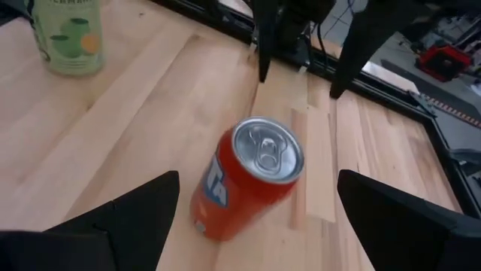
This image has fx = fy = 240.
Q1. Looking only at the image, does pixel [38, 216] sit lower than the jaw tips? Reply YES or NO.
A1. YES.

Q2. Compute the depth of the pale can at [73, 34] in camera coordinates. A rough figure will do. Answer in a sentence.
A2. It's 0.25 meters away.

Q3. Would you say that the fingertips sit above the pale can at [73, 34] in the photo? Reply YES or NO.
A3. NO.

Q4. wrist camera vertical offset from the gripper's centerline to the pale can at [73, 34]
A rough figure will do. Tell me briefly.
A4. Estimate: 0.07 meters up.

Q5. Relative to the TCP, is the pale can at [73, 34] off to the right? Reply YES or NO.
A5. NO

